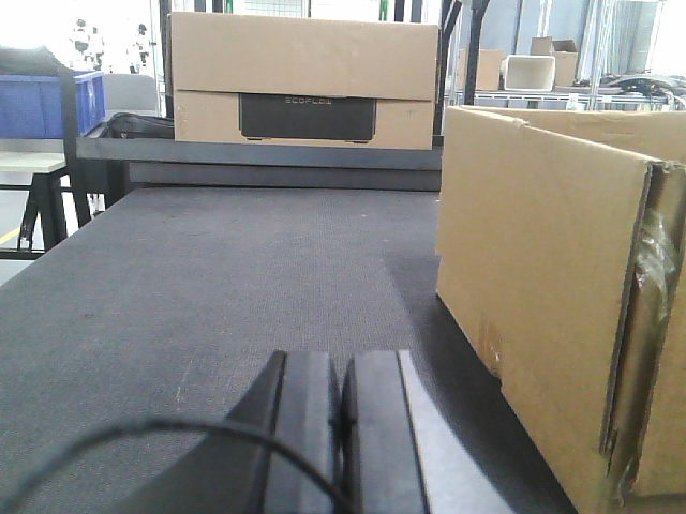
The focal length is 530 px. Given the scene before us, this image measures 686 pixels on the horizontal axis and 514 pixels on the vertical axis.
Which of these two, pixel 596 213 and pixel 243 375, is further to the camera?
pixel 243 375

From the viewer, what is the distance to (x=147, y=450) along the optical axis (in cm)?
32.2

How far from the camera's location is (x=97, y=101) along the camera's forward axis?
1479mm

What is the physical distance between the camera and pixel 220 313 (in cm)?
49.6

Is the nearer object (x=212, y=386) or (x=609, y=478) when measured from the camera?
(x=609, y=478)

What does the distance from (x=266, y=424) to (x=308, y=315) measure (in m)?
0.422

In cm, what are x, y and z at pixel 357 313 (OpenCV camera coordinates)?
(2.7, 7.7, 50.5)

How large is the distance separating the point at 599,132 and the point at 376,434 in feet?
1.698

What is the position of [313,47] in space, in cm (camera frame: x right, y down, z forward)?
(-2.7, -31.3, 89.4)

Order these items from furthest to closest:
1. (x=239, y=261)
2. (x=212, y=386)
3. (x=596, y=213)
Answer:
(x=239, y=261)
(x=212, y=386)
(x=596, y=213)

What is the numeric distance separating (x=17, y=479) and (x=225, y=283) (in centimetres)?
28.3

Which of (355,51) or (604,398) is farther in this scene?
(355,51)

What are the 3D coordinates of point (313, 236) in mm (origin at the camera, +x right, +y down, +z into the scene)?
(-22, 5, 719)

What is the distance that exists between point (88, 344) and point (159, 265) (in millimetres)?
177

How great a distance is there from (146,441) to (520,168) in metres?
0.289

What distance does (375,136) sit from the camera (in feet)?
3.087

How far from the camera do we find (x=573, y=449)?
286mm

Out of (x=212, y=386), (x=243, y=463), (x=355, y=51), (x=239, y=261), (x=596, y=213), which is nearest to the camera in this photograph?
(x=243, y=463)

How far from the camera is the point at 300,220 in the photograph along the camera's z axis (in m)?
0.788

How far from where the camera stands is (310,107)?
915mm

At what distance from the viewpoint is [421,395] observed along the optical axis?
0.087 m

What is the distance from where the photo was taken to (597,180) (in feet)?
0.821
